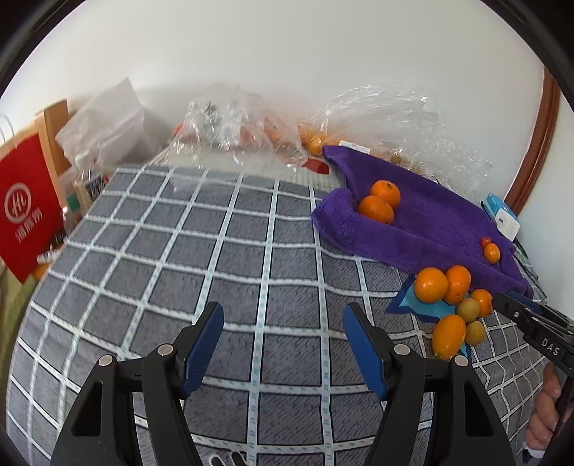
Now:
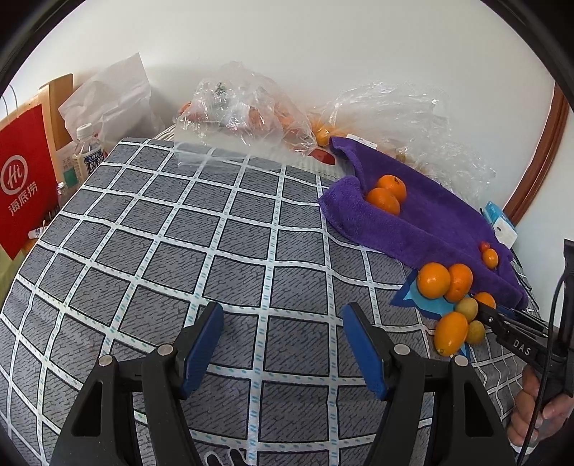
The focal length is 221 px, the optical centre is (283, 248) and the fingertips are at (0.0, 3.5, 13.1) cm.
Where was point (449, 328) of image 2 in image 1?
[447, 331]
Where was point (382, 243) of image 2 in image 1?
[375, 252]
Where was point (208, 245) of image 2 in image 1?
[206, 267]
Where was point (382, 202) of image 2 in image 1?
[375, 210]
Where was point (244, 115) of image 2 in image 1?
[235, 133]
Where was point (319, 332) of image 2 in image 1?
[311, 345]
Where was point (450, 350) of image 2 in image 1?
[448, 352]
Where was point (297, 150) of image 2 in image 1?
[289, 165]
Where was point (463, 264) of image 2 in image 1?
[460, 266]
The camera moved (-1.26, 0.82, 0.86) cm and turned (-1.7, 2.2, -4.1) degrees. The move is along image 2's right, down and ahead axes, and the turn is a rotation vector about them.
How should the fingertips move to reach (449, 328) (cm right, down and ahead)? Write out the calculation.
In image 1: (447, 331)
Lens distortion: too large to triangulate
Estimated depth ≈ 12.6 cm
Right of the camera ≈ 12.7 cm
Down from the camera ≈ 6.2 cm
Offset = (right, down, depth) - fingertips = (12.7, 6.2, 12.6) - (0.0, 3.5, 13.1) = (12.7, 2.7, -0.5) cm
Between the fingers? no
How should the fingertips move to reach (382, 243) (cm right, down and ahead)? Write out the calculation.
In image 1: (375, 252)
Lens distortion: too large to triangulate
Estimated depth ≈ 18.8 cm
Right of the camera ≈ 9.0 cm
Down from the camera ≈ -0.4 cm
Offset = (right, down, depth) - fingertips = (9.0, -0.4, 18.8) - (0.0, 3.5, 13.1) = (9.0, -3.9, 5.7) cm
Between the fingers? no
